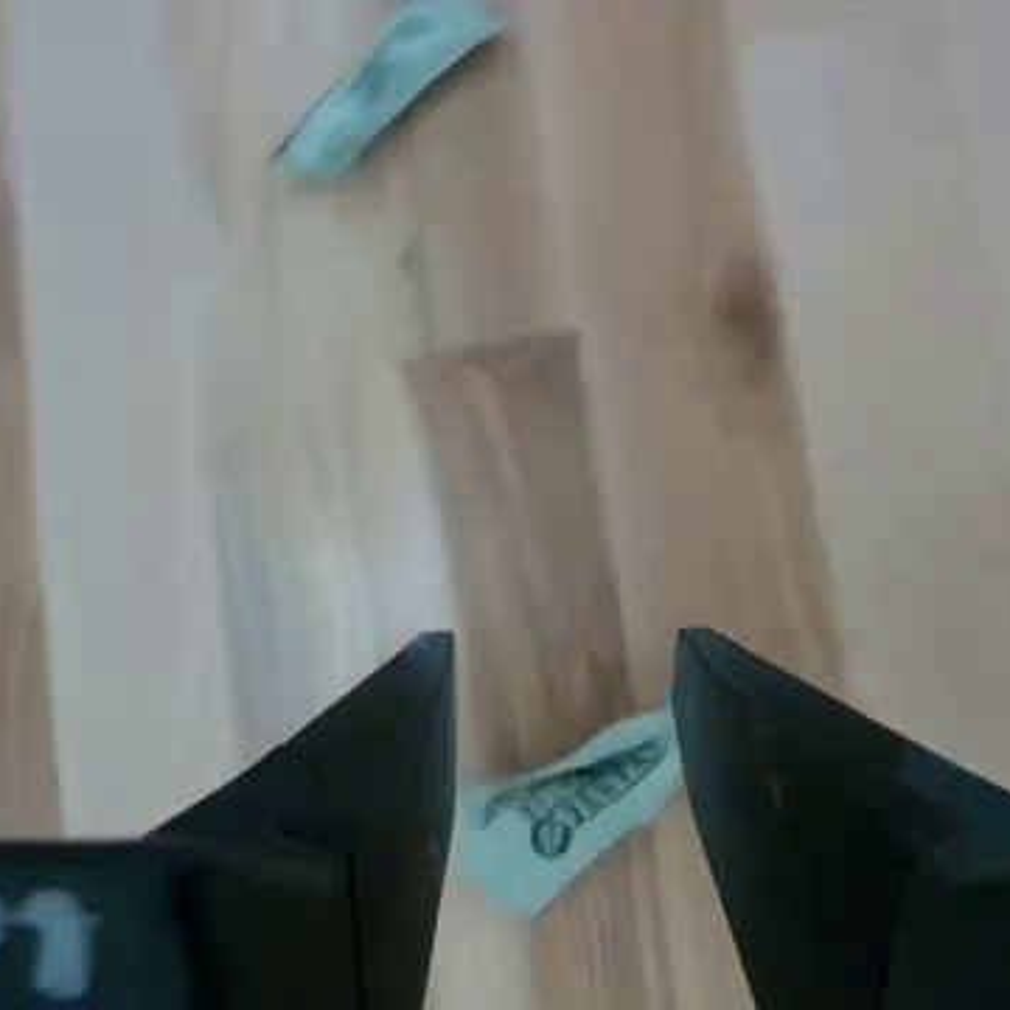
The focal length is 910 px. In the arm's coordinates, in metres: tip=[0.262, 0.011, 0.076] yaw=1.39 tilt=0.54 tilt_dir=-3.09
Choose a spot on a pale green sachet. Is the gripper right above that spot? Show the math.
Pale green sachet: pixel (338, 113)
Where the gripper would land: (596, 674)
Offset right in the image ~ -0.054 m
Offset up in the image ~ 0.121 m
Image right, in the arm's axes = (cos(yaw), sin(yaw)) = (cos(1.39), sin(1.39)) = (0.180, 0.984)
Image up, in the arm's axes = (-sin(yaw), cos(yaw)) = (-0.984, 0.180)
Move = offset right * image right + offset up * image up = -0.054 * (0.180, 0.984) + 0.121 * (-0.984, 0.180) = (-0.129, -0.031) m
New position = tip + move = (0.262, 0.011) + (-0.129, -0.031) = (0.133, -0.020) m
Distance to move = sqrt((-0.129)**2 + (-0.031)**2) = 0.133 m
Lined up (within 0.02 m)? 0.133 >= 0.02, so no
